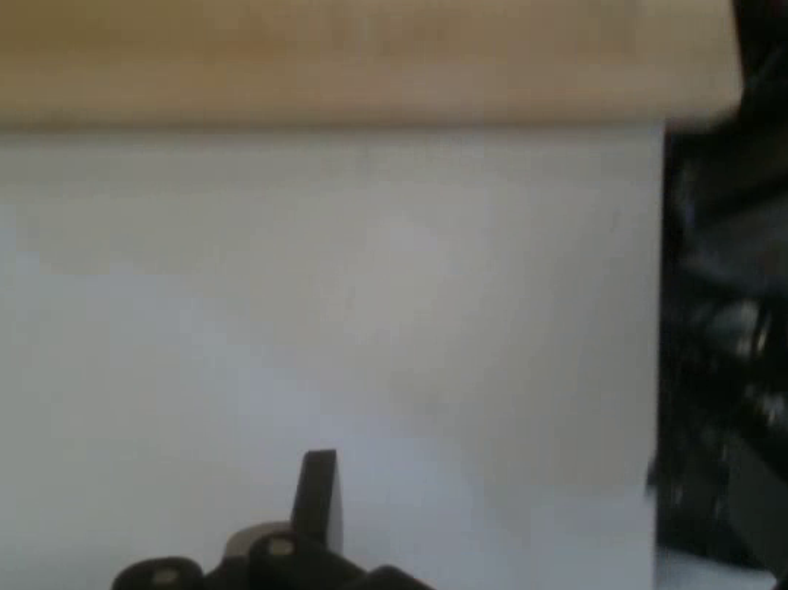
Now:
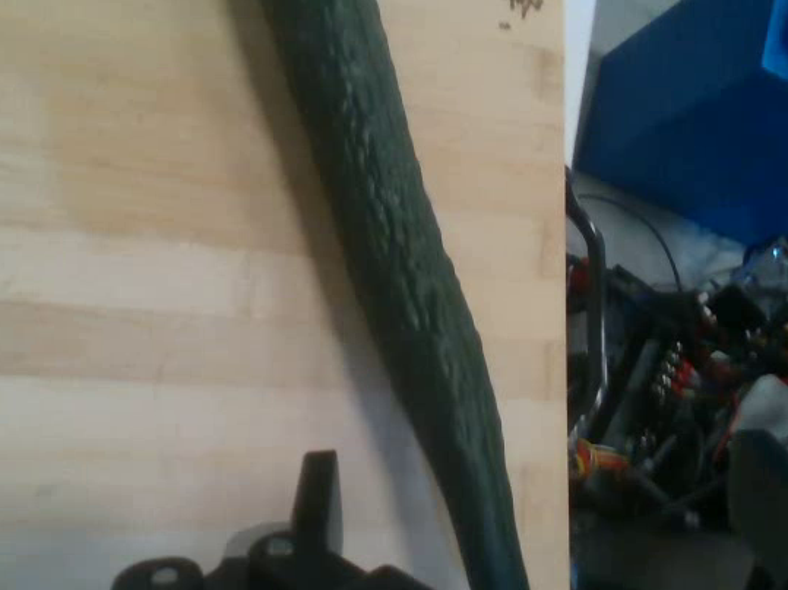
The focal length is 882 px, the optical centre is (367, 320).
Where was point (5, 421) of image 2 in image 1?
out of view
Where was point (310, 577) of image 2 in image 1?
on the gripper
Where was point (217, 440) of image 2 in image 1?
out of view
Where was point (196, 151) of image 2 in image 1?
out of view
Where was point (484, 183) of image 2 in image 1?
out of view
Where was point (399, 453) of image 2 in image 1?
out of view
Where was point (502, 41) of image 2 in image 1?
out of view
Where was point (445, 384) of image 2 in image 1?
out of view
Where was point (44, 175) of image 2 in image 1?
out of view
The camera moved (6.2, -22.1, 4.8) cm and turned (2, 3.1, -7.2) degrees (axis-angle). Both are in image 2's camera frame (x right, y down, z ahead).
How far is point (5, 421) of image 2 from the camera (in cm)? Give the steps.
Match in image 1: out of view, so can't triangulate
Depth ≈ 28.7 cm
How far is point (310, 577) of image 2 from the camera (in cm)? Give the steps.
Match in image 1: it moves with the camera, so can't triangulate
Depth ≈ 12.2 cm
